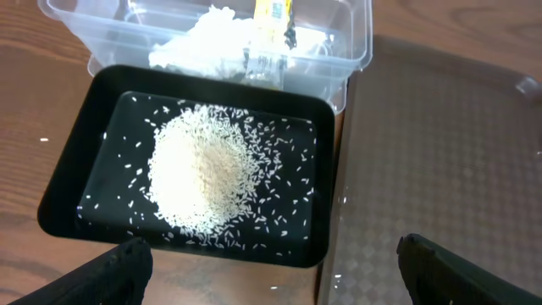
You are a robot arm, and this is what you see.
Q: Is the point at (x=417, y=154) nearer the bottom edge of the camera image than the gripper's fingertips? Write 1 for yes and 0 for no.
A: 0
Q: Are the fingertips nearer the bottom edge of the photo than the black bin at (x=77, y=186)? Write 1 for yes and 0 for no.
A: 1
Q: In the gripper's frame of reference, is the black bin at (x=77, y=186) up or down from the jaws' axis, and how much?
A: 8.6 centimetres down
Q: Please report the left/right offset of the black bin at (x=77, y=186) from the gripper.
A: 20.5 centimetres to the left
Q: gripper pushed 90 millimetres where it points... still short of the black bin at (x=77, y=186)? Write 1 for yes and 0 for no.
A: 1
